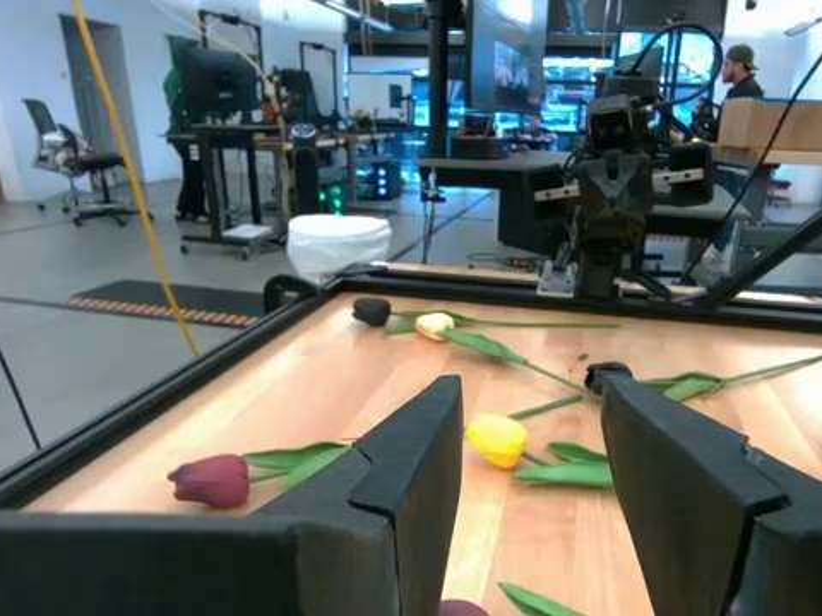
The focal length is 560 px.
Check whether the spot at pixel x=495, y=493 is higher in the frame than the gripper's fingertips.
No.
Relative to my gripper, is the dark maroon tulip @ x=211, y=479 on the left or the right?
Left, I think.
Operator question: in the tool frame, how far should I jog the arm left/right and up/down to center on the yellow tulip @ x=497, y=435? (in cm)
The in-plane displacement from the gripper axis to the yellow tulip @ x=497, y=435 amounts to 0.1 centimetres left and 16.6 centimetres down.
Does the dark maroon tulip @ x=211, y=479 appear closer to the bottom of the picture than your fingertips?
Yes.
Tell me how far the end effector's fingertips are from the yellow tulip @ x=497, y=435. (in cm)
The fingertips are 30.3 centimetres from the yellow tulip @ x=497, y=435.
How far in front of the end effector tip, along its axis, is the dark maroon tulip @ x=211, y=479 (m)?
Estimated 0.195 metres.
